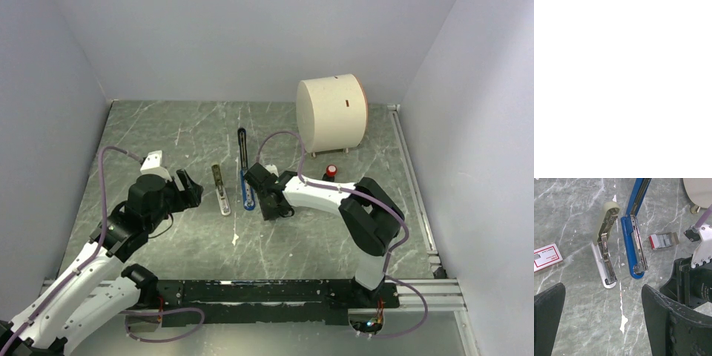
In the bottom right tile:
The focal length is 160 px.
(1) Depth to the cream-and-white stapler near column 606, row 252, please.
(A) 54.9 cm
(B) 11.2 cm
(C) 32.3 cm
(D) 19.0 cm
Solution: (C) 32.3 cm
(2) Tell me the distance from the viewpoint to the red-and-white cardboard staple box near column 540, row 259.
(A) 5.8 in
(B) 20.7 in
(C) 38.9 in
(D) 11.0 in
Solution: (D) 11.0 in
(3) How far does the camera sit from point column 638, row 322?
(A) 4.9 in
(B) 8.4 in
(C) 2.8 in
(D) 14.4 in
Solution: (D) 14.4 in
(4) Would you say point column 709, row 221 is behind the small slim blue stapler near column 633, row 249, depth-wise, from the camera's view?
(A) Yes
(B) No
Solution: (A) Yes
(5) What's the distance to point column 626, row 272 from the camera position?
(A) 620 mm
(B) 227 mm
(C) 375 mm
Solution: (C) 375 mm
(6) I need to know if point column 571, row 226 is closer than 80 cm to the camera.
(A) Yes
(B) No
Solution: (A) Yes
